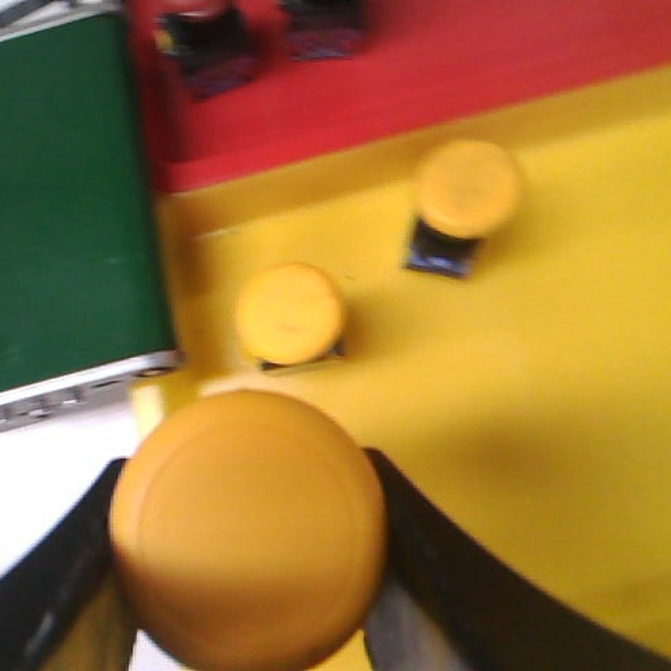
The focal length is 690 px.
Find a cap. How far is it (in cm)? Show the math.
Pixel: (248, 520)
Edge pixels: (111, 531), (385, 531)
Apparent size = 385 - 111 = 274 px
True size ≈ 3.5 cm
Depth = focal length * true size / apparent size = 690 * 3.5 / 274 = 8.8 cm
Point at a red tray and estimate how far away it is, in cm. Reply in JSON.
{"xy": [436, 62], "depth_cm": 33.7}
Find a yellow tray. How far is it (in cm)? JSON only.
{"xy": [524, 387], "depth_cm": 29.9}
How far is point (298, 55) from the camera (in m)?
0.34
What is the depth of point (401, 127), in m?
0.30
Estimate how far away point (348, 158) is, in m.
0.31
